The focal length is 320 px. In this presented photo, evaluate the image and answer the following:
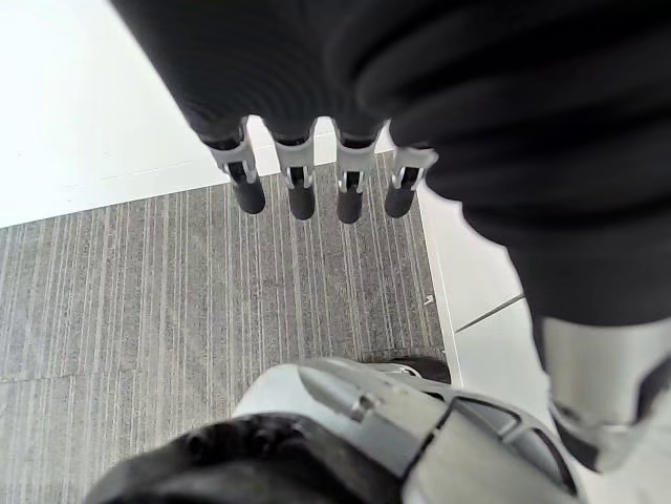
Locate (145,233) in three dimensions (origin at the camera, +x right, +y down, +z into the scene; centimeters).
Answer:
(-51.9, -7.1, 82.6)

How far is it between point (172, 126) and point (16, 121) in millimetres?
289

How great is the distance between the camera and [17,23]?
468 mm

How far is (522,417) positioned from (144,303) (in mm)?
863

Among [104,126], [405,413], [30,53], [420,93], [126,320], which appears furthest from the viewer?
[126,320]

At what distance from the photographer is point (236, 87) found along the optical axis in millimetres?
74

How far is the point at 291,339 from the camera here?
2.271 ft

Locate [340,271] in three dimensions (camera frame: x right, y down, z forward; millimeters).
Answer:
(-11, 23, 721)

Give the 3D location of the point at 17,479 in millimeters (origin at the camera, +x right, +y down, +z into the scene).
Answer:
(-723, 480, 677)

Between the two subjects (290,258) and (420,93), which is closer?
(420,93)

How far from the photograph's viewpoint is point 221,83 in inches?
2.86

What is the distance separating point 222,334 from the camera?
0.719 meters

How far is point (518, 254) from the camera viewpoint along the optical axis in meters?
0.070

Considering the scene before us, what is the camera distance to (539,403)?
1.107 ft

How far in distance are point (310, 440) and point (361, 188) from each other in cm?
12.3

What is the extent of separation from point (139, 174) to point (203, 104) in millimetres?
864

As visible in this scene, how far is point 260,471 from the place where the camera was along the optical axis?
64 mm

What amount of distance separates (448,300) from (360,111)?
1.848 ft

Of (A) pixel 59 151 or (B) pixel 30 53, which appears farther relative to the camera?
(A) pixel 59 151

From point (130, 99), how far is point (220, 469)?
2.474 feet

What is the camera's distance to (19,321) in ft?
2.633

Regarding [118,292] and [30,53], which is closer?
[30,53]

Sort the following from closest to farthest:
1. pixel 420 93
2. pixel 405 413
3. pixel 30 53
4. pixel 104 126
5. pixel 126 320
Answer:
pixel 420 93 < pixel 405 413 < pixel 30 53 < pixel 104 126 < pixel 126 320
